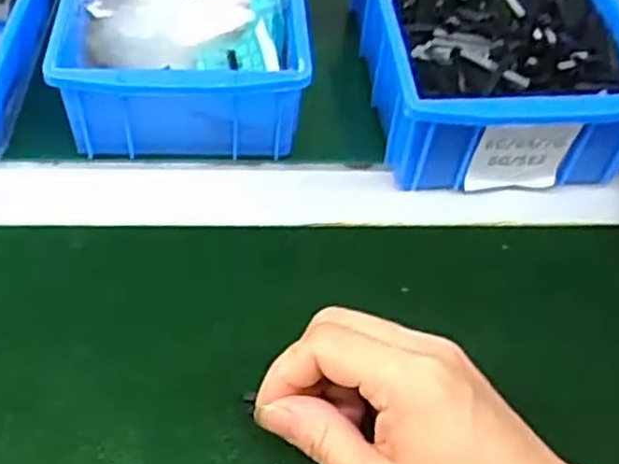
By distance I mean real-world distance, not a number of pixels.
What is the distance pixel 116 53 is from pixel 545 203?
25.5 cm

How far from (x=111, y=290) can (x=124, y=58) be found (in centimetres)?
14.7

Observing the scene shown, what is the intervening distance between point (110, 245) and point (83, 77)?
8.5 cm

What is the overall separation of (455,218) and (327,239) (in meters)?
0.070

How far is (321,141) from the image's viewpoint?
590 millimetres

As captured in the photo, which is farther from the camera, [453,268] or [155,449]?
[453,268]

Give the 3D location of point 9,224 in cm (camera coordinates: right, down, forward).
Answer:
(-16.0, -0.4, 38.3)

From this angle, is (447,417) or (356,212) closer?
(447,417)

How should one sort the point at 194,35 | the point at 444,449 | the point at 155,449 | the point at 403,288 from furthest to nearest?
1. the point at 194,35
2. the point at 403,288
3. the point at 155,449
4. the point at 444,449

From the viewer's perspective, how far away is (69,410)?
1.036 ft

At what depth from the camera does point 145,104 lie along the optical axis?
1.284 ft

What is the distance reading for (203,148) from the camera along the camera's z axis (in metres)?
0.416

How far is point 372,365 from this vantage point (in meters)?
0.266

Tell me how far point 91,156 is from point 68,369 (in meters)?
0.136

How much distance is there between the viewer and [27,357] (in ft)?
1.083

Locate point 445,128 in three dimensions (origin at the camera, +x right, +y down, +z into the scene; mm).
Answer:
(67, -51, 381)

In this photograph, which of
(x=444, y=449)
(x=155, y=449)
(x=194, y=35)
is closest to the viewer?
(x=444, y=449)

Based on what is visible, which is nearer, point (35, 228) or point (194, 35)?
point (35, 228)

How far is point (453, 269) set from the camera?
0.389 metres

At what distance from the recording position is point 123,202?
1.312 feet

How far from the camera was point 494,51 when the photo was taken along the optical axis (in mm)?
411

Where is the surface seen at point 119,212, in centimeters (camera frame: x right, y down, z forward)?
(-10.2, -1.1, 39.4)

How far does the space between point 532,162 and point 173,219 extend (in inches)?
7.64
